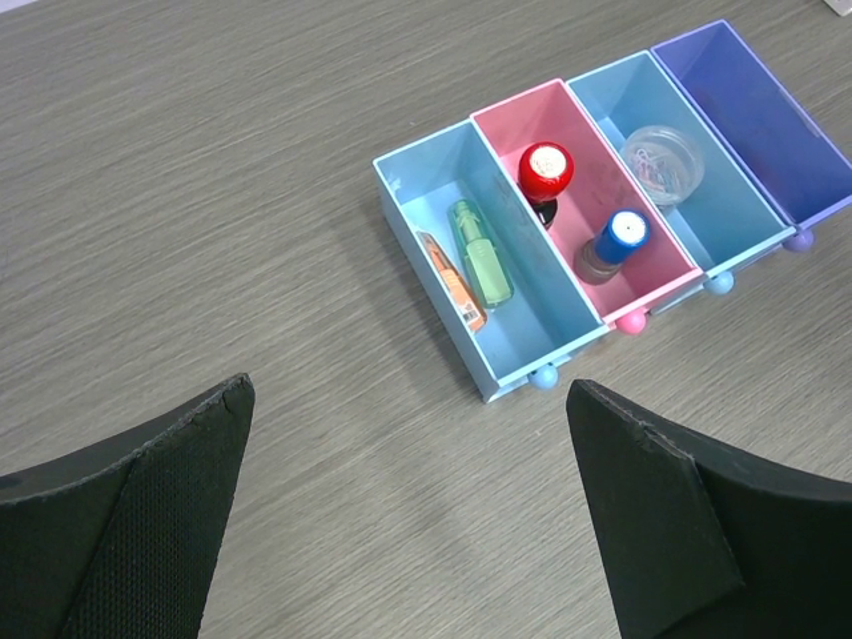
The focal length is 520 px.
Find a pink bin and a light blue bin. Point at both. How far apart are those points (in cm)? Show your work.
Pink bin: at (542, 113), depth: about 38.8 cm
Light blue bin: at (534, 333), depth: about 37.8 cm
Offset across the image: about 16.4 cm
Depth offset = 38.8 - 37.8 = 1.0 cm
Total distance = sqrt(offset across the image^2 + depth offset^2) = sqrt(16.4^2 + 1.0^2) = 16.4 cm
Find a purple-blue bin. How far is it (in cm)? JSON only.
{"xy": [791, 160], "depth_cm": 39.1}
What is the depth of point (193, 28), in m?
0.450
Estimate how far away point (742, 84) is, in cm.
39.8
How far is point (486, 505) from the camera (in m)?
0.344
